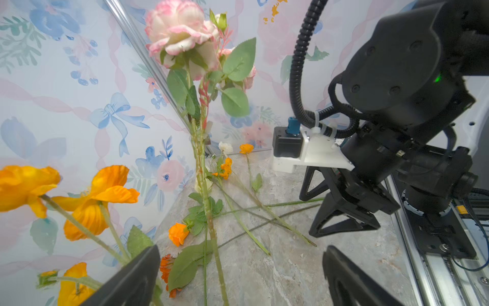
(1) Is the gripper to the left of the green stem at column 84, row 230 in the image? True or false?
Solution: False
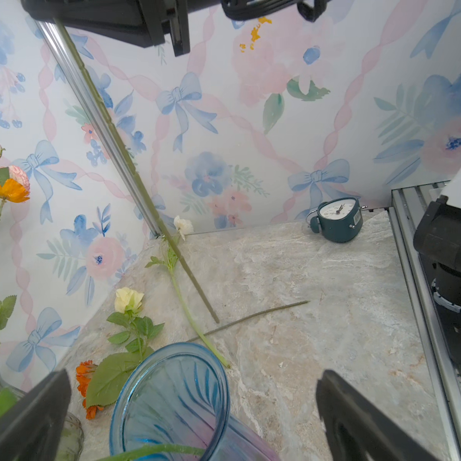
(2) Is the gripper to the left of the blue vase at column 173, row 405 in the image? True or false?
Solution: False
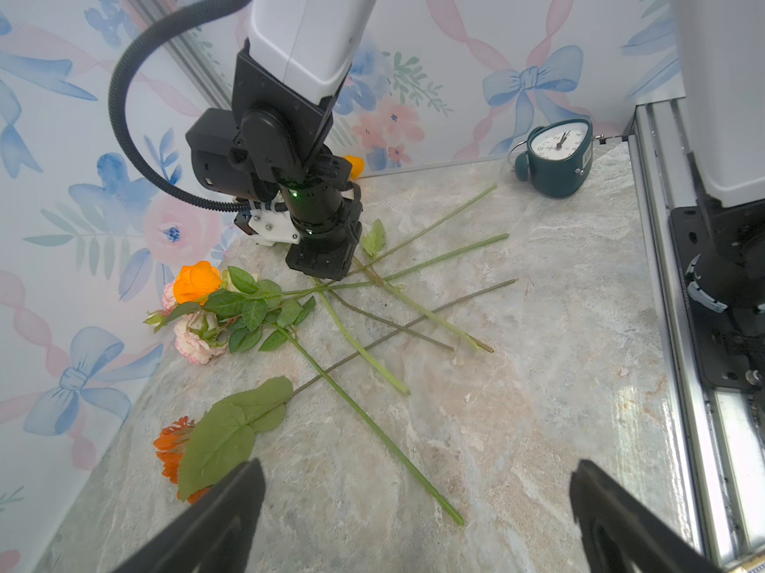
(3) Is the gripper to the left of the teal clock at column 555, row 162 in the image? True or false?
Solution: True
